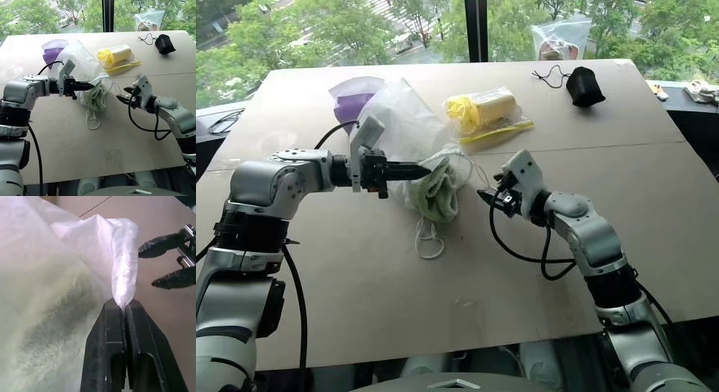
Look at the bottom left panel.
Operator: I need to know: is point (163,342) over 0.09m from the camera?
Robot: No
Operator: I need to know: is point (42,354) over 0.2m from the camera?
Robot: No
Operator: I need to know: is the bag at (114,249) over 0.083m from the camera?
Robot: Yes
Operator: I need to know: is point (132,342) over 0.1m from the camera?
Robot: No
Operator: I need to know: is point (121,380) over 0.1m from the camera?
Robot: No
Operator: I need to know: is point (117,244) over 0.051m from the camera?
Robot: Yes
